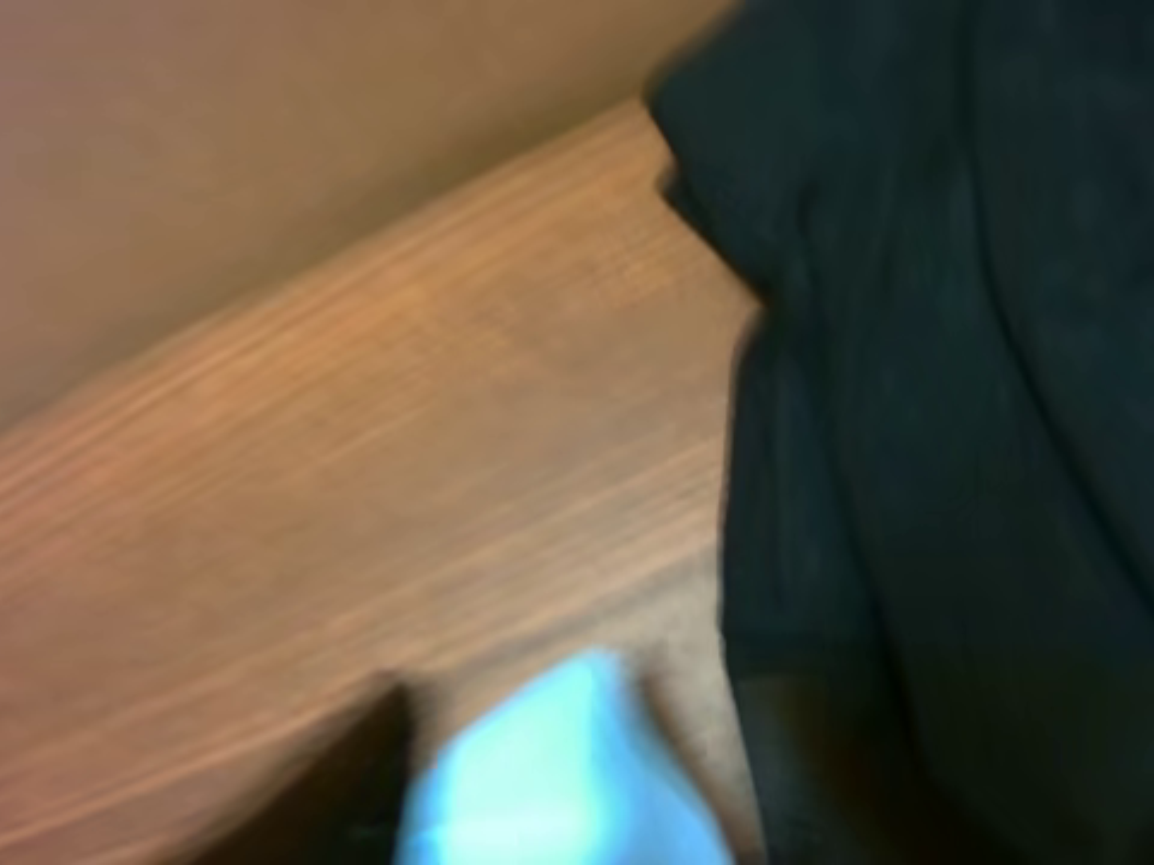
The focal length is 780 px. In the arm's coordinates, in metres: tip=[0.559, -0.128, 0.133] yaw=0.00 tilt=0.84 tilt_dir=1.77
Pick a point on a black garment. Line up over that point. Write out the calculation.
Black garment: pixel (1020, 191)
Going straight down, the gripper lands at: (690, 734)
Offset right in the picture ≈ 0.108 m
Offset up in the picture ≈ 0.153 m
Picture right, in the arm's axes = (cos(yaw), sin(yaw)) = (cos(0.00), sin(0.00)) = (1.000, 0.000)
Picture up, in the arm's axes = (-sin(yaw), cos(yaw)) = (0.000, 1.000)
Move = offset right × picture right + offset up × picture up = 0.108 × (1.000, 0.000) + 0.153 × (0.000, 1.000) = (0.108, 0.153) m
New position = tip + move = (0.559, -0.128) + (0.108, 0.153) = (0.667, 0.025) m
Distance to move = √(0.108² + 0.153²) = 0.187 m
Lined up to begin with (within 0.02 m)? 0.187 ≥ 0.02, so no
